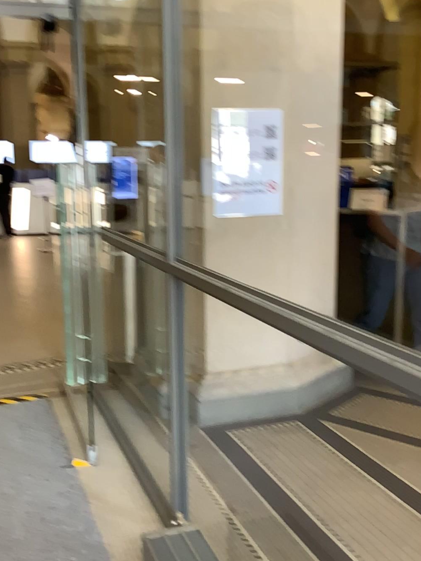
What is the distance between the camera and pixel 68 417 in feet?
12.4

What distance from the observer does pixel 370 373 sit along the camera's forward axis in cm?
129

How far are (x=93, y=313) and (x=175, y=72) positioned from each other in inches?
55.7

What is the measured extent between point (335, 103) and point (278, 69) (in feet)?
2.25

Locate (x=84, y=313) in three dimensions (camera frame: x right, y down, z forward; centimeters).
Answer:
(-66, 18, 347)

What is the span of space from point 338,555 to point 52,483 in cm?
142

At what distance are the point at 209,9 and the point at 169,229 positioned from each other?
5.61 ft

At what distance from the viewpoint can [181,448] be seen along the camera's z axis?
2.67m

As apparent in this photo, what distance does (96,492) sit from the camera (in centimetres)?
307

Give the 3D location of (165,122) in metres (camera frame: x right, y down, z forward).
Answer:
(-0.23, -0.82, 3.45)

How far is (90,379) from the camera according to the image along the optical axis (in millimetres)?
3489

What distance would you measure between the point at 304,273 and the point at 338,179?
734mm

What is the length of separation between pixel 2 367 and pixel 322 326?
3.80 meters

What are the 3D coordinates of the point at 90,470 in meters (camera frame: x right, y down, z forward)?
(-0.60, 0.95, 3.30)

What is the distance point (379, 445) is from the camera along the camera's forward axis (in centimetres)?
363

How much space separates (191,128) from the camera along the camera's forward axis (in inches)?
154

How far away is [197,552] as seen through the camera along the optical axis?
6.80 ft

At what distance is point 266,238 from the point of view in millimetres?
3995
